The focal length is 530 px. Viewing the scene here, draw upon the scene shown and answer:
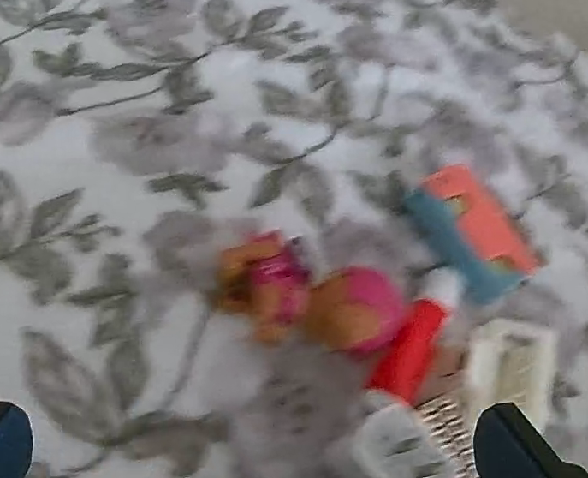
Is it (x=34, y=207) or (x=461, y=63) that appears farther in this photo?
(x=461, y=63)

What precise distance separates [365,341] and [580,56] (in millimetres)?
340

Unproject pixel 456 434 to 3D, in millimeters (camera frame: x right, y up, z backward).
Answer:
(71, -82, -207)

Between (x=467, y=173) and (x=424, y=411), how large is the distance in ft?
0.409

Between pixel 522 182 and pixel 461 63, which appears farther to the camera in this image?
pixel 461 63

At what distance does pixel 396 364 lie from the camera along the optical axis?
208 millimetres

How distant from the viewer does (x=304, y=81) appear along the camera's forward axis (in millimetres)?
301

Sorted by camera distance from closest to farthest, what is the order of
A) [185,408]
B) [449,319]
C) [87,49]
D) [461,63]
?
[185,408]
[449,319]
[87,49]
[461,63]

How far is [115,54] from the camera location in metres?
0.291

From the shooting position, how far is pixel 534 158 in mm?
292

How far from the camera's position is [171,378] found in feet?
0.692

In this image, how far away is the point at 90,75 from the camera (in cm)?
28.0

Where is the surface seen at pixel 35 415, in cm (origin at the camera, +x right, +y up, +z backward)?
(-10.6, -7.3, -19.1)

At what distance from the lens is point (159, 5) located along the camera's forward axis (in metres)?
0.317

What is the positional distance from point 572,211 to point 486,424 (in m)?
0.235

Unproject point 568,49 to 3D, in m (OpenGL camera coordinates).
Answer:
(0.234, 0.160, -0.380)

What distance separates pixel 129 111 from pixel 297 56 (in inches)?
4.23

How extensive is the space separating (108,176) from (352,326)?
5.47 inches

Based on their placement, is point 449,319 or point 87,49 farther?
point 87,49

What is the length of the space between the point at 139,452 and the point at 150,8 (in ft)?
0.887

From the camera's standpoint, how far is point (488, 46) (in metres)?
0.355

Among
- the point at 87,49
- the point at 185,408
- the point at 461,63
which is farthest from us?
the point at 461,63

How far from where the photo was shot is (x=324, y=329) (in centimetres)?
20.3
